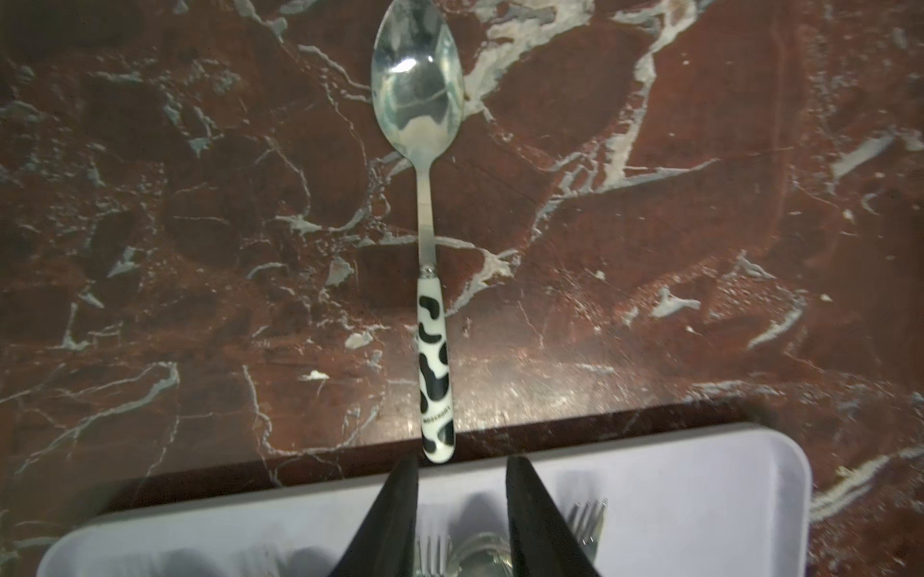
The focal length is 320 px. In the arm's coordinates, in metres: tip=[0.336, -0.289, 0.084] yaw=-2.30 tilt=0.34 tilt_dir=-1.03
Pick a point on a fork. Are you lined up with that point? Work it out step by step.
Fork: at (585, 518)
Going straight down, the gripper lands at: (449, 386)
Offset right in the picture ~ 0.073 m
Offset up in the picture ~ -0.078 m
Picture right, in the arm's axes = (cos(yaw), sin(yaw)) = (cos(-2.30), sin(-2.30)) = (-0.666, -0.746)
Picture up, in the arm's axes = (-sin(yaw), cos(yaw)) = (0.746, -0.666)
Move = offset right * picture right + offset up * picture up = 0.073 * (-0.666, -0.746) + (-0.078) * (0.746, -0.666) = (-0.107, -0.003) m
New position = tip + move = (0.336, -0.289) + (-0.107, -0.003) = (0.229, -0.292) m
Length of the move = sqrt((-0.107)**2 + (-0.003)**2) = 0.107 m
Lined up (within 0.02 m)? 0.107 >= 0.02, so no
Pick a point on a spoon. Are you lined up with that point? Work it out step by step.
Spoon: at (418, 91)
Going straight down, the gripper lands at: (449, 386)
Offset right in the picture ~ -0.010 m
Offset up in the picture ~ 0.117 m
Picture right, in the arm's axes = (cos(yaw), sin(yaw)) = (cos(-2.30), sin(-2.30)) = (-0.666, -0.746)
Picture up, in the arm's axes = (-sin(yaw), cos(yaw)) = (0.746, -0.666)
Move = offset right * picture right + offset up * picture up = -0.010 * (-0.666, -0.746) + 0.117 * (0.746, -0.666) = (0.094, -0.070) m
New position = tip + move = (0.336, -0.289) + (0.094, -0.070) = (0.430, -0.359) m
Length of the move = sqrt(0.094**2 + (-0.070)**2) = 0.117 m
Lined up (within 0.02 m)? 0.117 >= 0.02, so no
